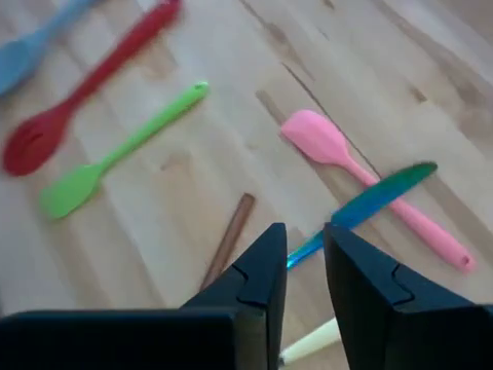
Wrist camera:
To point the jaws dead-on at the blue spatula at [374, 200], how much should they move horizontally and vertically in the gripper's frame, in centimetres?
right: 7.1 centimetres, down: 6.1 centimetres
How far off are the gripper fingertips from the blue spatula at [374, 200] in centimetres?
~19.5 centimetres
